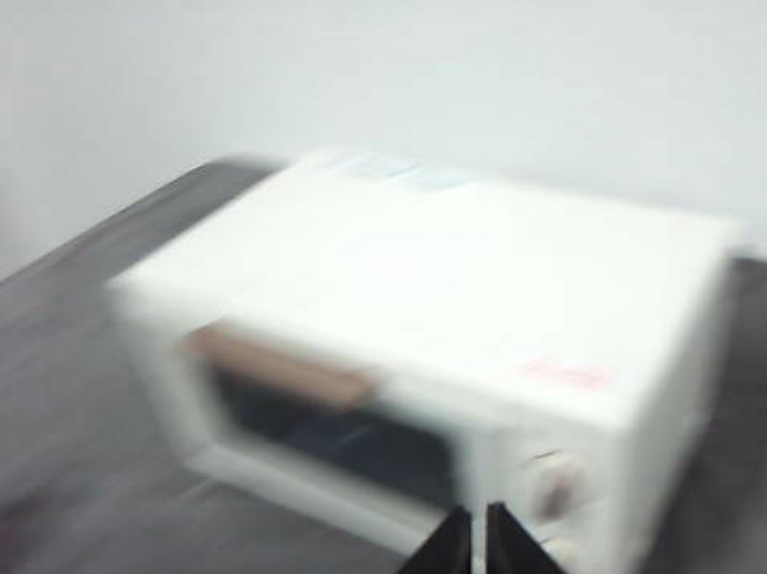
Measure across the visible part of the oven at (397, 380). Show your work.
Physical size ~ 28.8 cm
Edge pixels: (356, 534), (454, 174)
Size in the image = sqrt((454 - 356)**2 + (534 - 174)**2) = 373 px
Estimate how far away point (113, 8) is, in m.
0.998
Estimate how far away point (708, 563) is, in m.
0.511
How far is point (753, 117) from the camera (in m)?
0.702
